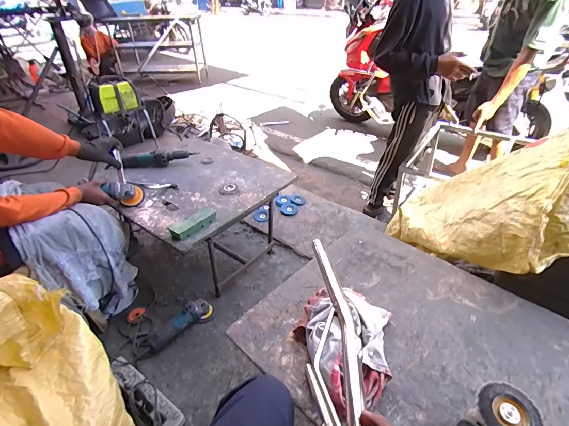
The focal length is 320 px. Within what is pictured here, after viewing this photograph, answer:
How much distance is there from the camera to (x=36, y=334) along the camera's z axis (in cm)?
96.7

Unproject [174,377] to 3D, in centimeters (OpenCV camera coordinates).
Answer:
(-38.2, 57.3, 111.5)

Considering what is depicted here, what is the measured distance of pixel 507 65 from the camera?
1.716 meters

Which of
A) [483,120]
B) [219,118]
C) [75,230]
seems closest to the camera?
[75,230]

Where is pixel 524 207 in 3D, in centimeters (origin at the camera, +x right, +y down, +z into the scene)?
(61.0, -1.5, 81.3)

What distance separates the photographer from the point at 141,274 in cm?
148.7

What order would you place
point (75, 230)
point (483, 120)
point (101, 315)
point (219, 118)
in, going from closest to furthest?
1. point (75, 230)
2. point (101, 315)
3. point (483, 120)
4. point (219, 118)

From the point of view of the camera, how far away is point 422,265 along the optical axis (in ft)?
3.037

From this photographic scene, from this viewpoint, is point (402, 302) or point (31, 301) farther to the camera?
point (31, 301)

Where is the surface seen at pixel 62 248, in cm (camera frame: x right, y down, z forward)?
(-73.2, 11.8, 105.7)

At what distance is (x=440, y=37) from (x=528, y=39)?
529 mm

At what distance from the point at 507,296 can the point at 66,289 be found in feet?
4.201

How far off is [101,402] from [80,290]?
1.237 feet

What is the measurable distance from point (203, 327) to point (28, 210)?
712mm

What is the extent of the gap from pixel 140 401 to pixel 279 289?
23.37 inches

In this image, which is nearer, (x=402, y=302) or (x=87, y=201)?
(x=402, y=302)

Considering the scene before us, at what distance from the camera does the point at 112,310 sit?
1349mm

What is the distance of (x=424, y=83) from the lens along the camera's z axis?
56.10 inches

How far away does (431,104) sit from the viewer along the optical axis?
1.492 m

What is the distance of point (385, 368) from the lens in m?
0.646

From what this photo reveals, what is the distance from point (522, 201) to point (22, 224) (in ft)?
4.648

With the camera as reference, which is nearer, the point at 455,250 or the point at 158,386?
the point at 455,250

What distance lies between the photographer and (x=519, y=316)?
0.769 meters
